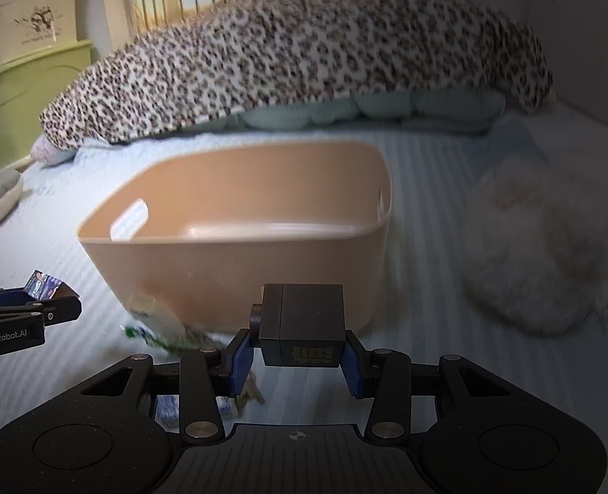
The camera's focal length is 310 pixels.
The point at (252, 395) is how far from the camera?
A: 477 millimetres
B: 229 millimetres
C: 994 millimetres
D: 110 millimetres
B: 229 millimetres
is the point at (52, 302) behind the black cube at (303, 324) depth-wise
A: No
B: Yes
B: Yes
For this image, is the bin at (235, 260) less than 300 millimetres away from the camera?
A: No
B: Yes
B: Yes
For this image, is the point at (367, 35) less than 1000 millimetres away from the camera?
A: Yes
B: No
A: Yes
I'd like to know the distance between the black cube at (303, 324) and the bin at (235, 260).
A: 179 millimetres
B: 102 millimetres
B: 102 millimetres
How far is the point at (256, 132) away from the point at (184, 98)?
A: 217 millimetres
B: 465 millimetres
A: 217 millimetres
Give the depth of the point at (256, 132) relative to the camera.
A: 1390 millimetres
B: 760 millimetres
B: 760 millimetres
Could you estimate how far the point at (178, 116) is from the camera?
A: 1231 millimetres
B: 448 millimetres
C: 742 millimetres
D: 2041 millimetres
C: 742 millimetres
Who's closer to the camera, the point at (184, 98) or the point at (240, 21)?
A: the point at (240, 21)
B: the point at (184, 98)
A: the point at (240, 21)
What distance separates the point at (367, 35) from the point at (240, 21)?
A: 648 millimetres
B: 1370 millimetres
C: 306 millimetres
C: 306 millimetres
